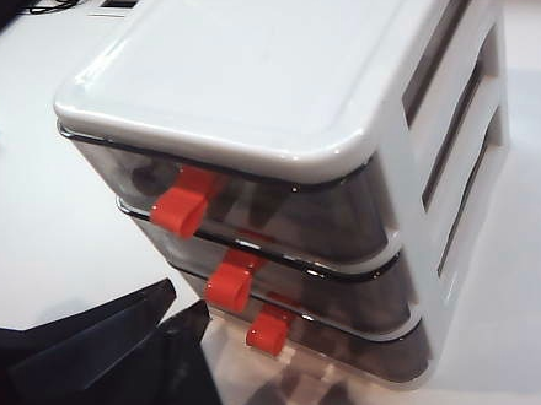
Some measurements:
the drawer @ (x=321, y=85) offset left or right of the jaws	Right: 4 cm
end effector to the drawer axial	9 cm
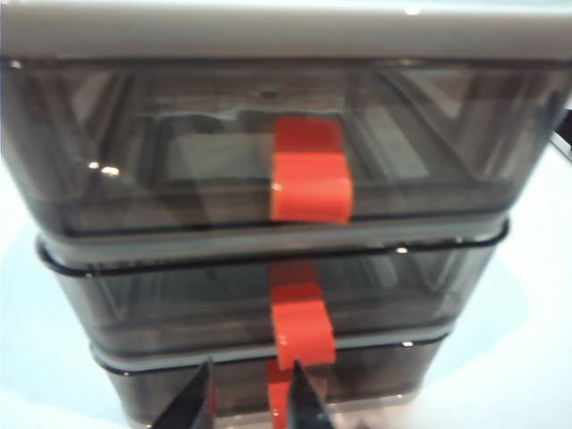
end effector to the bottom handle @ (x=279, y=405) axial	3 cm
